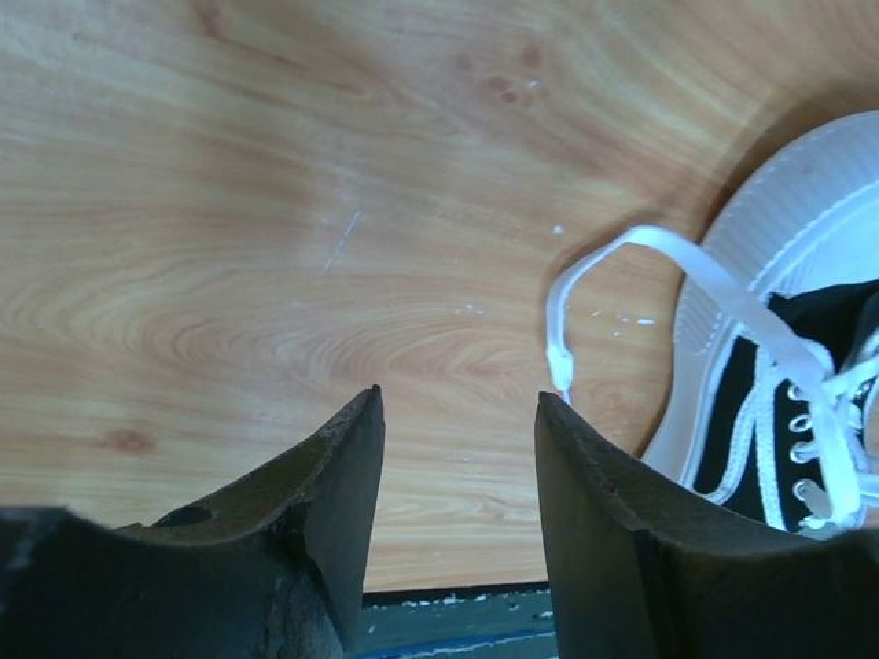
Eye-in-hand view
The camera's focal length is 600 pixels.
How far do the arm's fingertips sit from the shoe @ (815, 261)? Measure in cm. -> 12.5 cm
